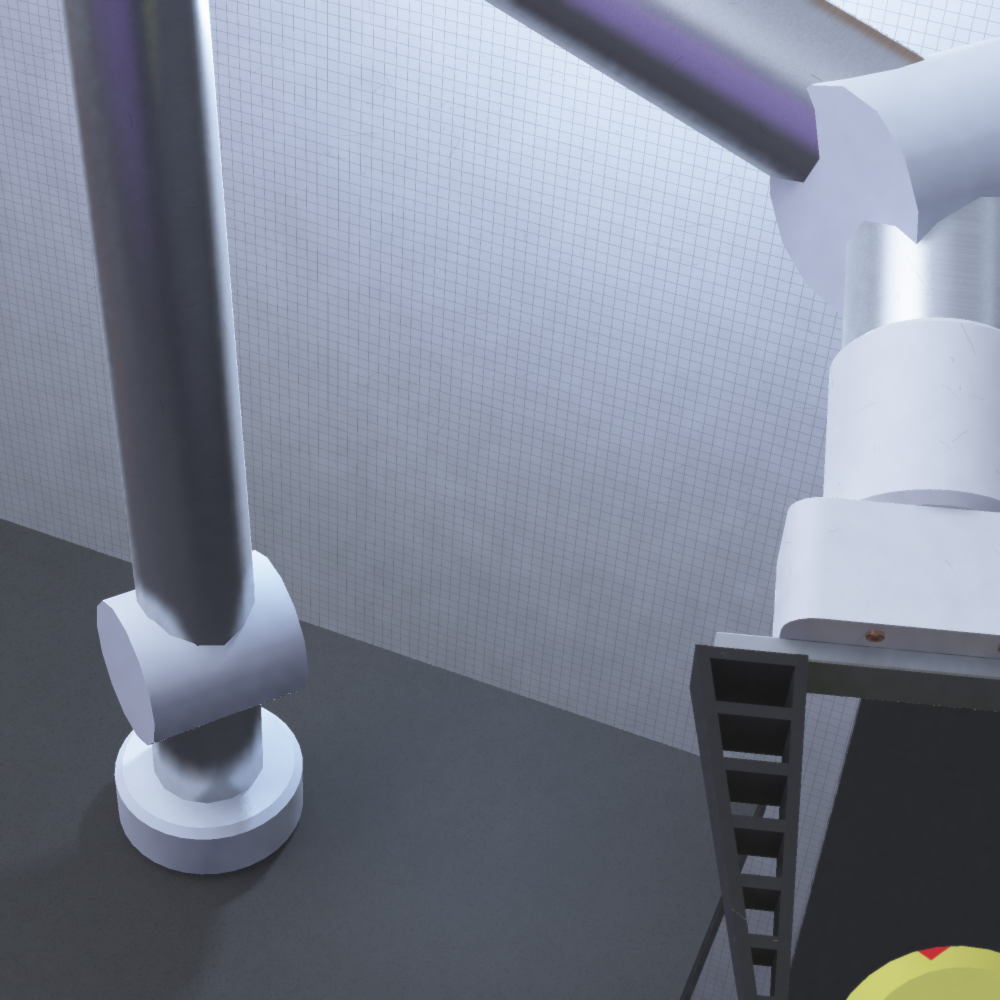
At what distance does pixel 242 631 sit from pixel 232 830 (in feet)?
0.373

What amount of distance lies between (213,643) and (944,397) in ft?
1.478

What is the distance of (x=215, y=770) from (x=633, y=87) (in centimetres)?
45.7

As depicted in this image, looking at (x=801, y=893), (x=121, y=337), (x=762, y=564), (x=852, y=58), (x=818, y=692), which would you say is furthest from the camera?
(x=801, y=893)

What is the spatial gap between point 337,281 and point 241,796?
524 mm

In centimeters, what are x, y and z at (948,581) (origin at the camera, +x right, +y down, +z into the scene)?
(11.7, 2.1, 51.1)

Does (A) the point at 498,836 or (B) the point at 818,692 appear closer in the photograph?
(B) the point at 818,692

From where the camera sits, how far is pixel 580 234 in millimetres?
1289

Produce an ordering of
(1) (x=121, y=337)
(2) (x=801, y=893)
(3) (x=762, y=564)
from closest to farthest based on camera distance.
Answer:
(1) (x=121, y=337), (3) (x=762, y=564), (2) (x=801, y=893)

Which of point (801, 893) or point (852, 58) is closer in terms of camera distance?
point (852, 58)

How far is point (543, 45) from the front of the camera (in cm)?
121.3

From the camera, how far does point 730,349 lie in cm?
129.9

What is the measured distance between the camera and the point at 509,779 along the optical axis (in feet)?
3.377

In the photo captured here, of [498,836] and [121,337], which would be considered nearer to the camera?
[121,337]

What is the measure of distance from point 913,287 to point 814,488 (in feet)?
2.613

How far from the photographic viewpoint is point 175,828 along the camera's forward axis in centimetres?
95.1

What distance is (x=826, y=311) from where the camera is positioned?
125.1 cm

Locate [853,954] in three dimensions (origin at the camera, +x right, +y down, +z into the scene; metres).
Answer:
(0.337, 0.434, 1.873)

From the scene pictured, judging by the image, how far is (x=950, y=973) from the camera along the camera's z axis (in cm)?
41.6

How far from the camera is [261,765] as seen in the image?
0.977 m

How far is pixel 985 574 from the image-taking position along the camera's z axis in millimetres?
511

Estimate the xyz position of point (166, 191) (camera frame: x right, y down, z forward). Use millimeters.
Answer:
(-128, -118, 753)

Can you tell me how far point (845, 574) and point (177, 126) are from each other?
349 mm
